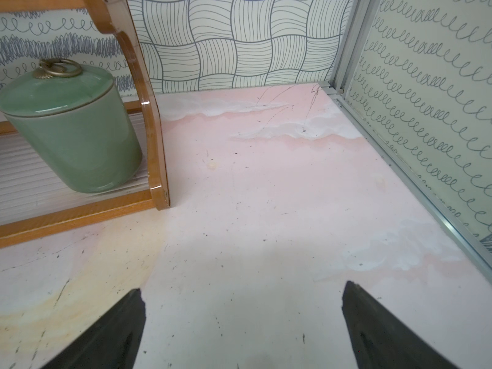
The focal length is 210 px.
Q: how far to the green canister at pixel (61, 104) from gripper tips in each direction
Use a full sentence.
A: Along the gripper's own axes, the green canister is offset from the fingertips by 129 millimeters left, 68 millimeters up and 89 millimeters forward.
